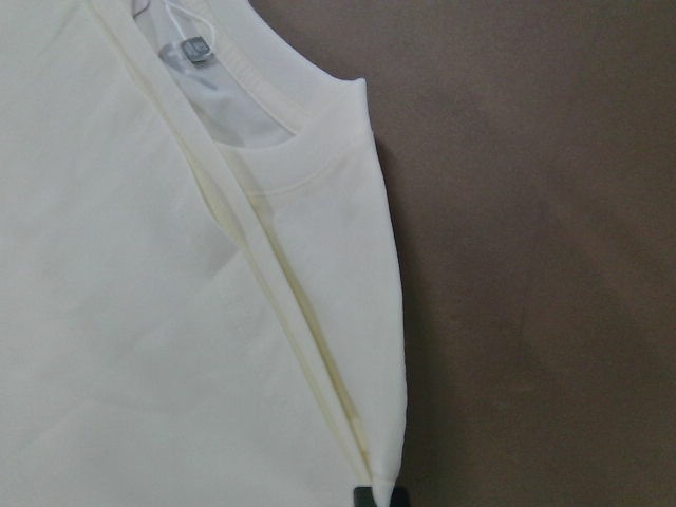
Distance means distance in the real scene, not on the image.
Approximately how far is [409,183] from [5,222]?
219 mm

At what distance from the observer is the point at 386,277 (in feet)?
0.654

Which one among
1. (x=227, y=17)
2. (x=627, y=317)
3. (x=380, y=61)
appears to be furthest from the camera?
(x=227, y=17)

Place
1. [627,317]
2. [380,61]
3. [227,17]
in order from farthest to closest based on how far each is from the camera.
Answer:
[227,17], [380,61], [627,317]

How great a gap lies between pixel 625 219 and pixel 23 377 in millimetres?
293

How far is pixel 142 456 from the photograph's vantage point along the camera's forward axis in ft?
0.764

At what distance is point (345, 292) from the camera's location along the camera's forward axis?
0.203m

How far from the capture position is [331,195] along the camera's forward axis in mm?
215

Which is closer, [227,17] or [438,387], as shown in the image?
[438,387]

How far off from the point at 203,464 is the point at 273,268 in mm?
95

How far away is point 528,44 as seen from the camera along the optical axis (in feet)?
0.645

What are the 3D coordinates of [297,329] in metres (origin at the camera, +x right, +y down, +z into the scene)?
(-0.018, 0.033, 0.208)

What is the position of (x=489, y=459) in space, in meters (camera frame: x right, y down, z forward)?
(0.059, 0.081, 0.191)

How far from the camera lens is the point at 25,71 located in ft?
0.882

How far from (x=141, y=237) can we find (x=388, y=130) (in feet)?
0.428

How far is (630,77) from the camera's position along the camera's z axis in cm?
18.6

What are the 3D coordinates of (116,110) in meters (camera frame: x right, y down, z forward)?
(-0.113, -0.072, 0.248)

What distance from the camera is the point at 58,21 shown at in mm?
264

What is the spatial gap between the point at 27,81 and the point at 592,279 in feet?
0.979

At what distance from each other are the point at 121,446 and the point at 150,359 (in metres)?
0.045

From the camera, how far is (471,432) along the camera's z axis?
0.193 meters

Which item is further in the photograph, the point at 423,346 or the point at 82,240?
the point at 82,240

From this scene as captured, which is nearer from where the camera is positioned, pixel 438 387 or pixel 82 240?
pixel 438 387
